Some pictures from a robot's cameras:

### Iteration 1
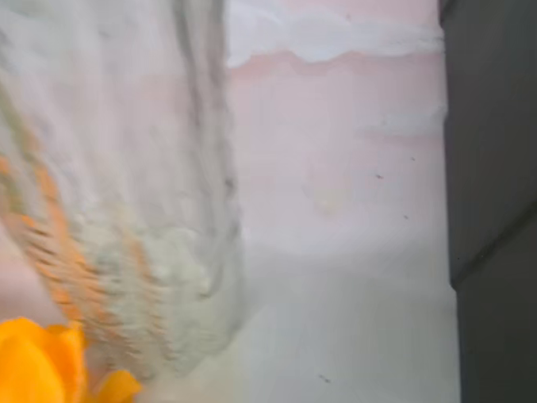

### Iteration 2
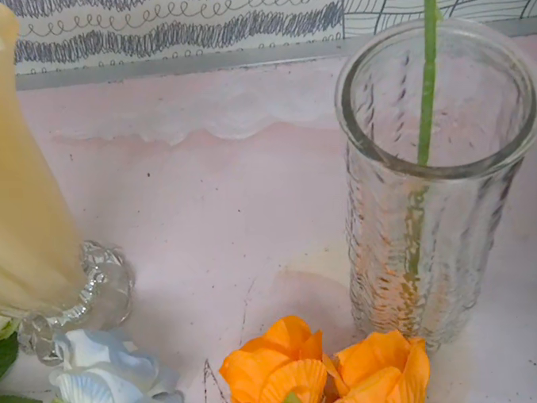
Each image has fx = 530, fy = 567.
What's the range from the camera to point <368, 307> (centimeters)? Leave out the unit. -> 31
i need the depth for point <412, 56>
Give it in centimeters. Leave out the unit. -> 23
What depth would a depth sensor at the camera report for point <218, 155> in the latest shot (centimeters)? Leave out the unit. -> 46
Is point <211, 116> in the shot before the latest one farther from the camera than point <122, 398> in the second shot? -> no
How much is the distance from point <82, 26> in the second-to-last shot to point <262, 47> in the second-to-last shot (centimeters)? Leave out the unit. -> 27
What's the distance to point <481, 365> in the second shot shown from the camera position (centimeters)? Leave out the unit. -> 34
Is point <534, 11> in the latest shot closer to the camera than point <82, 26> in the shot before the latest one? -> no
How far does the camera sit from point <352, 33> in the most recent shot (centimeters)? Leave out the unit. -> 53
